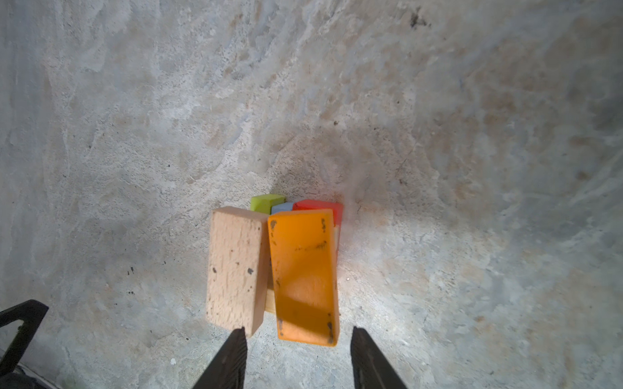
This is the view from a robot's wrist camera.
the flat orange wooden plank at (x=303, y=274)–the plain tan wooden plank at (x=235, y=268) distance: 36mm
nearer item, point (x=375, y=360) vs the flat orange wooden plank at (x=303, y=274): point (x=375, y=360)
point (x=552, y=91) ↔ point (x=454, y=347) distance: 154mm
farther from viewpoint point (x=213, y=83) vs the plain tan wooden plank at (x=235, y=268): point (x=213, y=83)
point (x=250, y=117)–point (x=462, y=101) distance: 144mm
